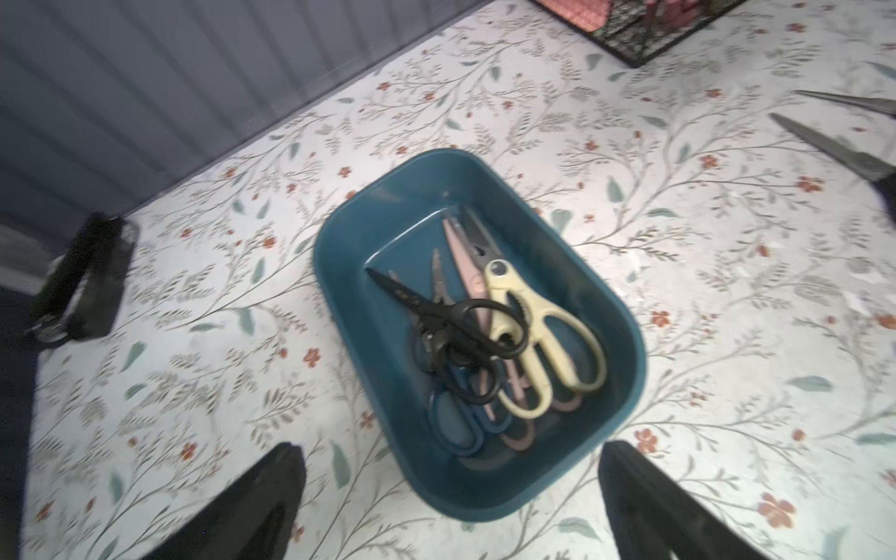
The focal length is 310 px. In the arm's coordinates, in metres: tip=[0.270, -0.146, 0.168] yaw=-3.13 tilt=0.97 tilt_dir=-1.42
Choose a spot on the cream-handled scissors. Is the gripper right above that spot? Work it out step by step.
Cream-handled scissors: pixel (505, 283)
Spot straight below the gripper: (490, 455)
Error right in the picture ~ 0.021 m
Error up in the picture ~ 0.121 m
Picture right, in the arm's axes = (cos(yaw), sin(yaw)) = (cos(-3.13), sin(-3.13)) = (-1.000, -0.012)
Picture up, in the arm's axes = (-sin(yaw), cos(yaw)) = (0.012, -1.000)
Move = error right * picture right + error up * picture up = 0.021 * (-1.000, -0.012) + 0.121 * (0.012, -1.000) = (-0.020, -0.121) m
Target = tip + move = (0.270, -0.146) + (-0.020, -0.121) = (0.250, -0.267) m
Distance to move = sqrt((-0.020)**2 + (-0.121)**2) = 0.123 m
Lined up (within 0.02 m)? 0.123 >= 0.02, so no
